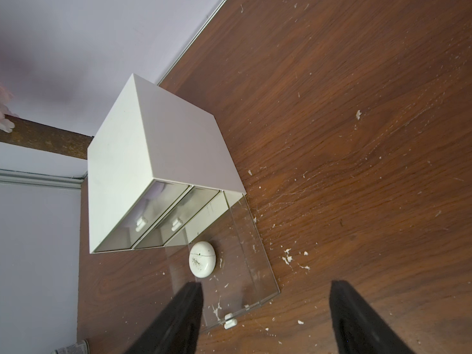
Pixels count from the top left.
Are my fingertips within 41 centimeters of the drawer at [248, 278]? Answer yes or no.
Yes.
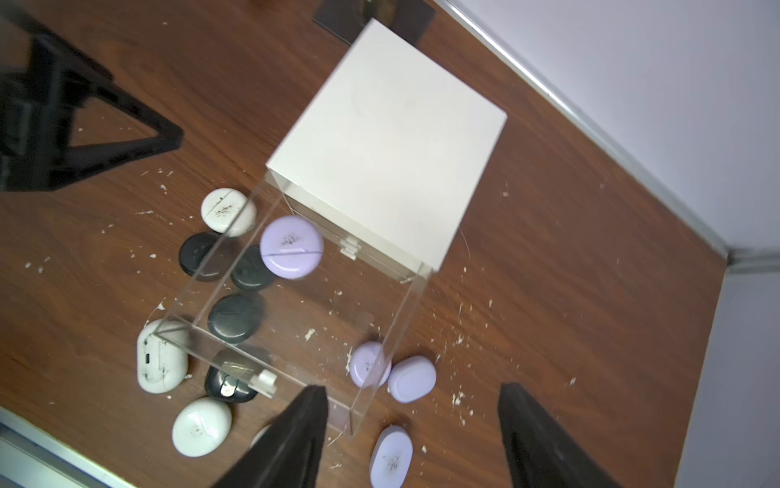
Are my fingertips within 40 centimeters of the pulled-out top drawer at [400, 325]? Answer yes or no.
Yes.
